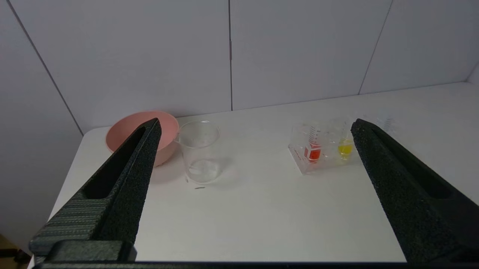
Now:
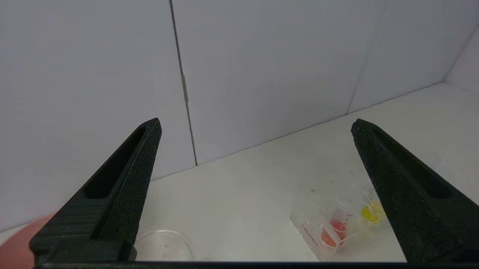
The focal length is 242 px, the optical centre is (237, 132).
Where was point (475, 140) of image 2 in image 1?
[467, 125]
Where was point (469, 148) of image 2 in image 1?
[457, 130]
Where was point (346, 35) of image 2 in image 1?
[356, 25]
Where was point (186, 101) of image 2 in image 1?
[230, 58]
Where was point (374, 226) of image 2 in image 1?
[347, 160]
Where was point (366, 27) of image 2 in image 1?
[375, 20]
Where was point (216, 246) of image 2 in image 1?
[234, 153]
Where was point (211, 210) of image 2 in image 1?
[235, 135]
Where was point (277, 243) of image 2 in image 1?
[275, 159]
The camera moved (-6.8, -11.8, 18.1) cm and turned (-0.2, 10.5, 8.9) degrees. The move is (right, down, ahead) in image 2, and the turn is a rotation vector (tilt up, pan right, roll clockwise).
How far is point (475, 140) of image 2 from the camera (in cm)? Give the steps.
Same point in image 1: (467, 125)
Lens distortion: small
With the camera's turn undone = (467, 125) rotated by (0.2, -10.5, -8.9) degrees = (391, 98)
Disparity in x = 391 − 475 = -84 px
Pixels from centre = 391 − 237 = 154 px
Depth = (focal length × move right − pixels from centre × move ahead) / disparity = (242 × (-6.8) − 154 × 18.1) / (-84) = (-1645.6 − 2787.4) / (-84) = -4433 / (-84) = 52.8 cm
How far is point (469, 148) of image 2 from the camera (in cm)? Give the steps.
Same point in image 1: (457, 130)
Lens distortion: small
With the camera's turn undone = (457, 130) rotated by (0.2, -10.5, -8.9) degrees = (385, 103)
Disparity in x = 385 − 469 = -84 px
Pixels from centre = 385 − 237 = 148 px
Depth = (focal length × move right − pixels from centre × move ahead) / disparity = (242 × (-6.8) − 148 × 18.1) / (-84) = (-1645.6 − 2678.8) / (-84) = -4324.4 / (-84) = 51.5 cm
